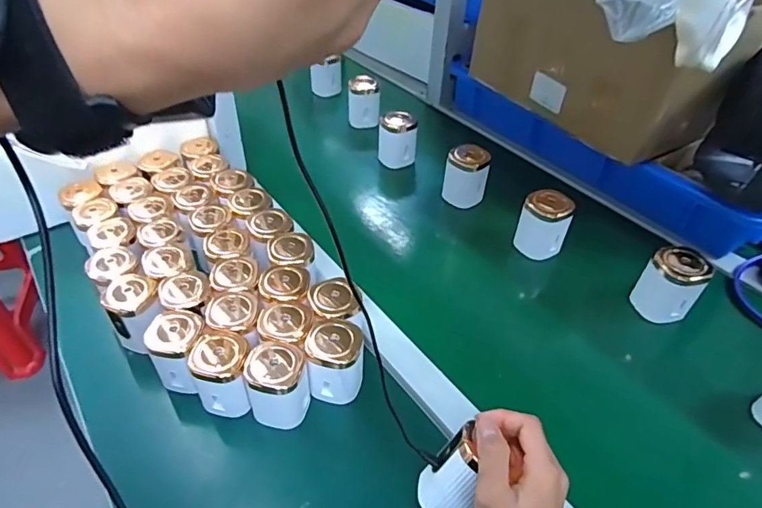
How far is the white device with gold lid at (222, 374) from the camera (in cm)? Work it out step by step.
Endpoints: (219, 331), (219, 416)
Physical size ≈ 8.5 cm
Size in the image = 416 - 331 = 85 px
Focal length ≈ 500 px
Depth = focal length × physical size / size in the image = 500 × 8.5 / 85 = 50.0 cm
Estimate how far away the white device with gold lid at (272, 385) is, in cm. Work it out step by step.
Endpoints: (276, 342), (276, 429)
Physical size ≈ 8.6 cm
Size in the image = 429 - 342 = 87 px
Depth = focal length × physical size / size in the image = 500 × 8.6 / 87 = 49.4 cm
